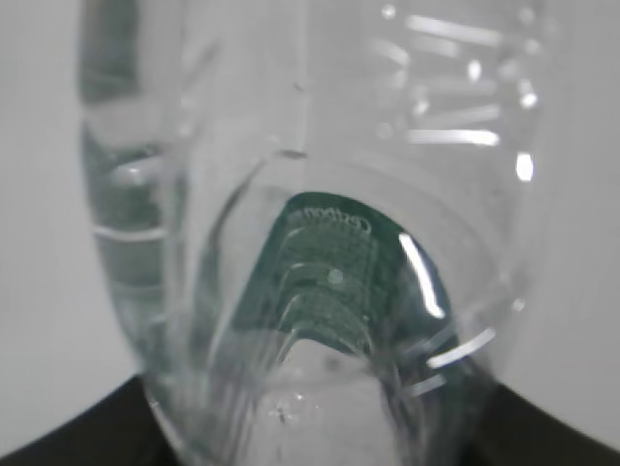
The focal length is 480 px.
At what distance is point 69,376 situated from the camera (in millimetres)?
361

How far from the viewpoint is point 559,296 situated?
0.312 m

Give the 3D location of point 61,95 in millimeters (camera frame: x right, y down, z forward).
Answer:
(-153, -85, 300)

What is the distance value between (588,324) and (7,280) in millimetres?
352

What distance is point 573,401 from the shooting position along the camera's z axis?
310mm

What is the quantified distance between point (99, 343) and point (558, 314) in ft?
1.109

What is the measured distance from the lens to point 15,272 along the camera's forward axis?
28.9 centimetres

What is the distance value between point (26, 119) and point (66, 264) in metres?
0.106

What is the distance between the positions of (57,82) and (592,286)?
355 mm

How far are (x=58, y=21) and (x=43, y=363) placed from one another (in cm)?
21.8

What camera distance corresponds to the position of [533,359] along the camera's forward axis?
31.2 centimetres

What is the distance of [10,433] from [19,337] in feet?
0.191

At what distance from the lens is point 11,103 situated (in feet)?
0.874

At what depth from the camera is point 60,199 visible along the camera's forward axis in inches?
12.63

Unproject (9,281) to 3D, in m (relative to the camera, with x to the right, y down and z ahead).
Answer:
(-0.174, 0.028, 0.285)

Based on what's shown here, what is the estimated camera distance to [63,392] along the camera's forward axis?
0.356m

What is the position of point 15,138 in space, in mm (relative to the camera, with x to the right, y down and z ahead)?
(-165, -53, 273)

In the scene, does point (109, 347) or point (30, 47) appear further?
point (109, 347)

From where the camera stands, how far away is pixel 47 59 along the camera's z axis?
0.286 meters
